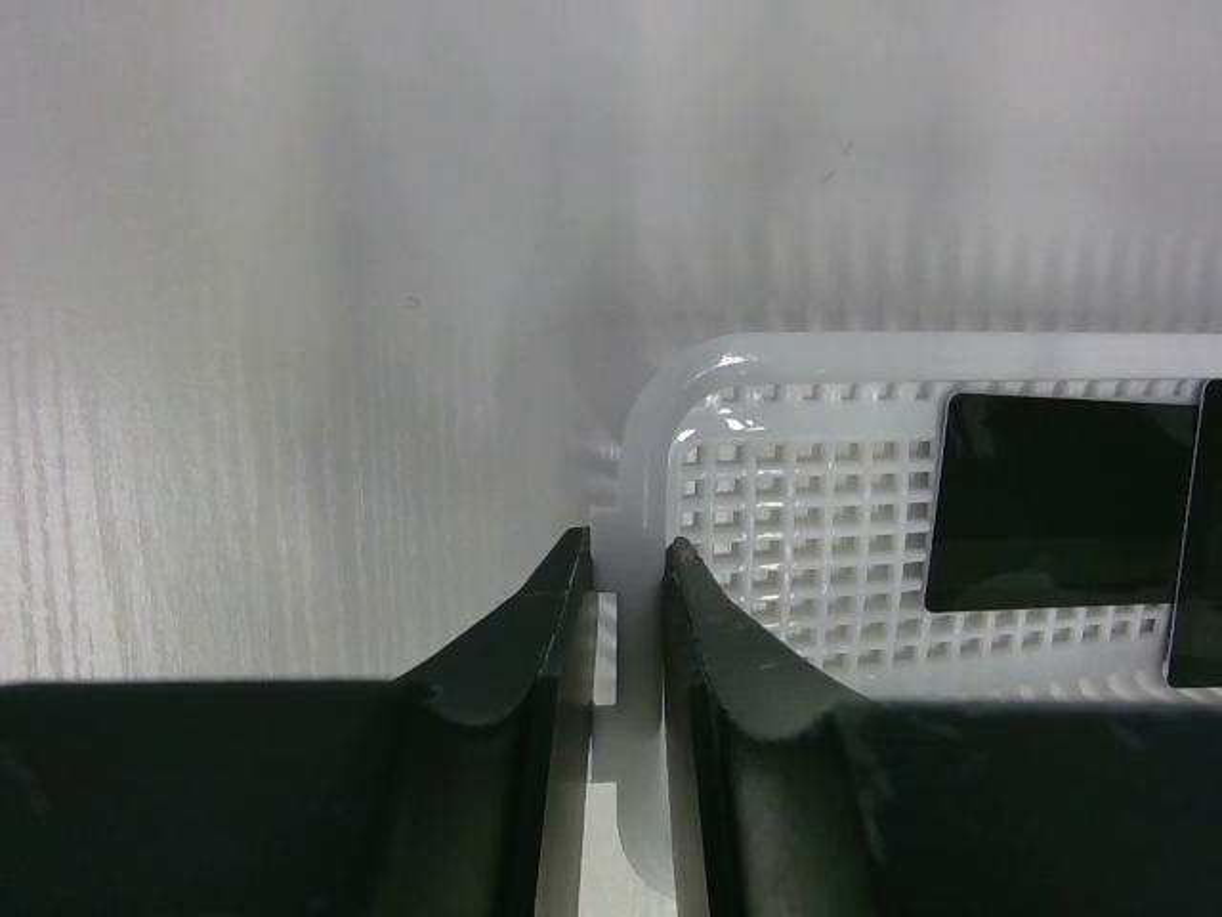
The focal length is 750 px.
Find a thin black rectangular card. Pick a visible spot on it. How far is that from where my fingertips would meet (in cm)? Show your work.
Where the fingertips would meet: pixel (625, 556), depth ≈ 14.9 cm
Thin black rectangular card: pixel (1062, 491), depth ≈ 18.0 cm
Forward = object depth - fingertip depth = 18.0 - 14.9 = 3.1 cm
Right of the fingertips ≈ 10.7 cm
Down from the fingertips ≈ -1.1 cm
Distance = sqrt(forward^2 + right^2 + down^2) = sqrt(3.1^2 + 10.7^2 + (-1.1)^2) = 11.2 cm
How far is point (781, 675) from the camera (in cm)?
8.1
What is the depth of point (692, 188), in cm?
15.3
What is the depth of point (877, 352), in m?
0.163
